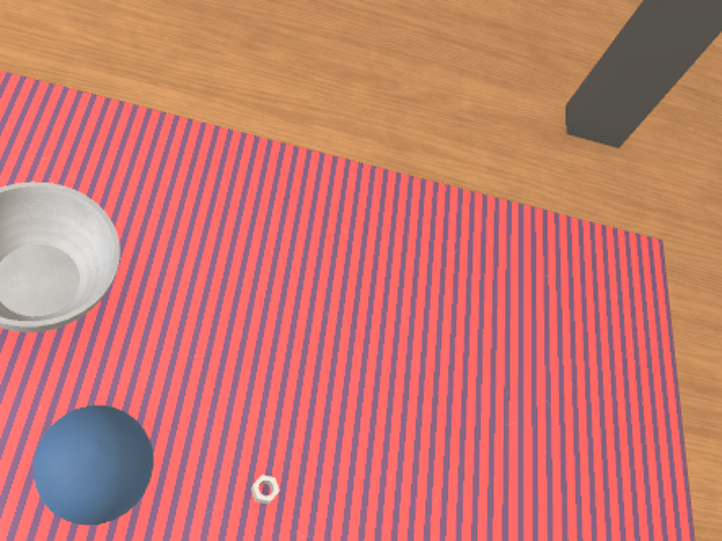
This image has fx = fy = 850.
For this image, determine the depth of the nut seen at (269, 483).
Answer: In camera coordinates, the nut seen at (269, 483) has a depth of 46.3 cm.
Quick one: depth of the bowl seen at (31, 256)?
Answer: Looking through the camera, the bowl seen at (31, 256) is about 48.6 cm away.
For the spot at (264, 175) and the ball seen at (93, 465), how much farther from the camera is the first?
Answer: The spot at (264, 175) is more remote from the camera than the ball seen at (93, 465) by 17.0 cm.
